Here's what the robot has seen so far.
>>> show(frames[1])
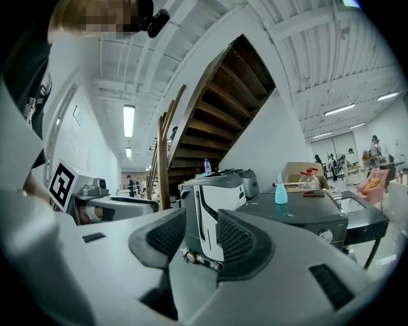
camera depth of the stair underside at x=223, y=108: 1.43 metres
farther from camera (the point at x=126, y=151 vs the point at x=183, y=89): the point at x=126, y=151
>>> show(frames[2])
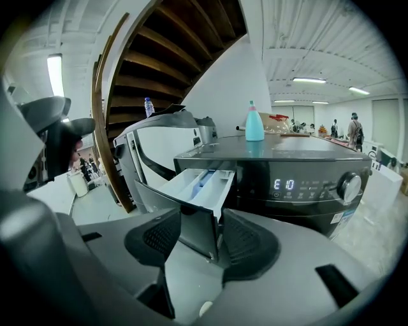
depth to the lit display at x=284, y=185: 0.16 metres
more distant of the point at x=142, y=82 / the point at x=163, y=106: the point at x=163, y=106
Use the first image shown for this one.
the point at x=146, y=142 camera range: 3.25 metres
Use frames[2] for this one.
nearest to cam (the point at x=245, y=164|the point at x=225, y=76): the point at x=245, y=164
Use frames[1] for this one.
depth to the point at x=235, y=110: 1.49 metres
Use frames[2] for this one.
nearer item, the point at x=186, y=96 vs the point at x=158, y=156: the point at x=158, y=156
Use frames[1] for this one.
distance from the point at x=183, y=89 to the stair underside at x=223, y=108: 0.68 metres
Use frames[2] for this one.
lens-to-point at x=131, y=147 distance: 0.54 metres
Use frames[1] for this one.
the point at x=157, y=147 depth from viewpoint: 1.74 metres
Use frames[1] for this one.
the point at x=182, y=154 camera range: 1.64 metres
